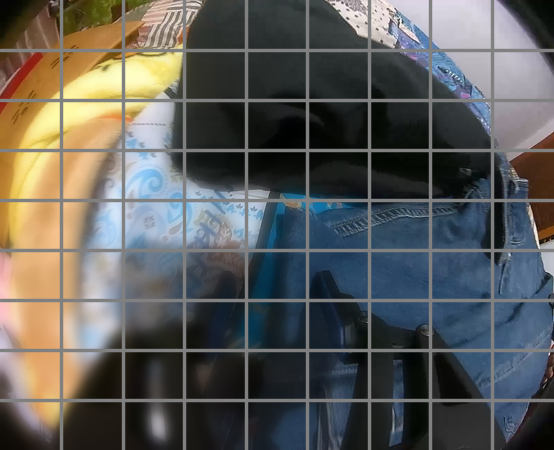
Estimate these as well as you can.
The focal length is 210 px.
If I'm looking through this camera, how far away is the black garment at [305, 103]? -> roughly 81 millimeters
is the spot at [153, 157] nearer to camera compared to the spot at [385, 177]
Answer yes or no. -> yes
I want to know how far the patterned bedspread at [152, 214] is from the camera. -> roughly 107 millimeters
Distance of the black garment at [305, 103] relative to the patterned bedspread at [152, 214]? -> roughly 99 millimeters
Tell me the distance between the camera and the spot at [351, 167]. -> roughly 123 millimeters
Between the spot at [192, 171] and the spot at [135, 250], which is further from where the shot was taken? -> the spot at [192, 171]
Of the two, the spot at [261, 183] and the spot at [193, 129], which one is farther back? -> the spot at [261, 183]
